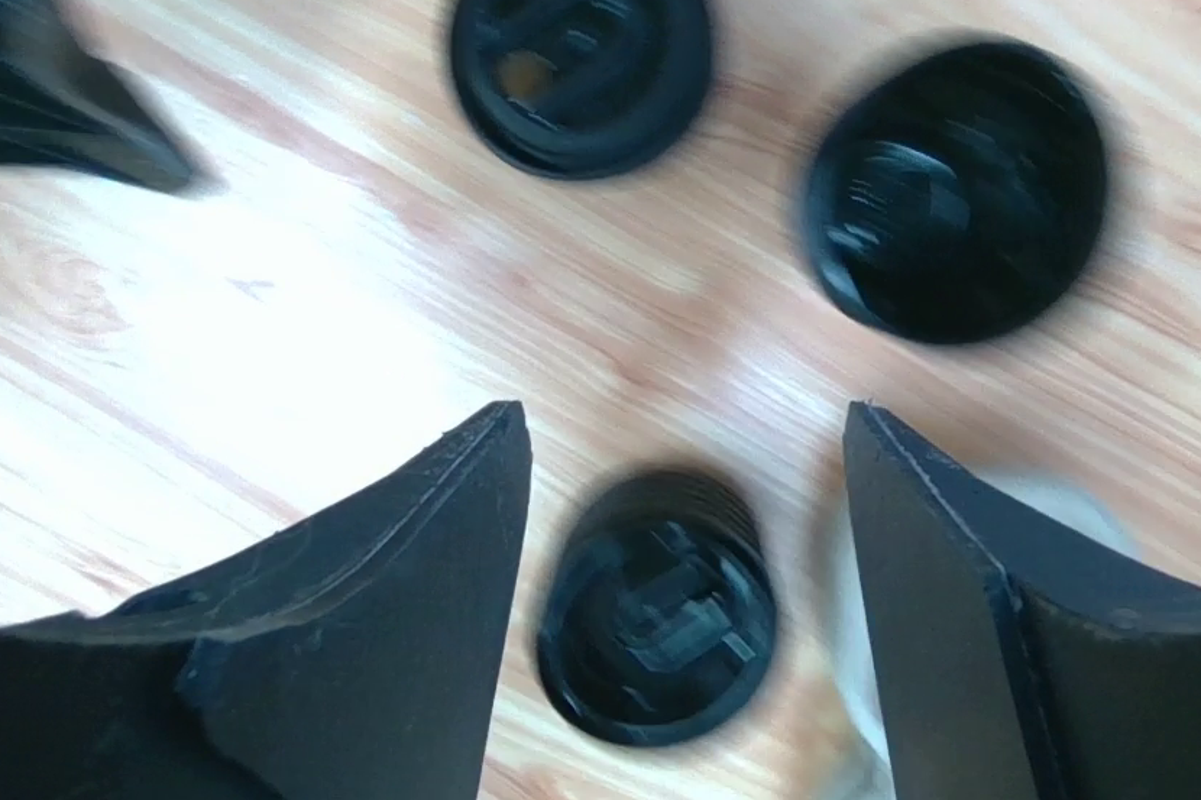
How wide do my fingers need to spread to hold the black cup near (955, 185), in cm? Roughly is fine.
9 centimetres.
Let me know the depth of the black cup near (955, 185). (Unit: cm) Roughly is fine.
27 centimetres.
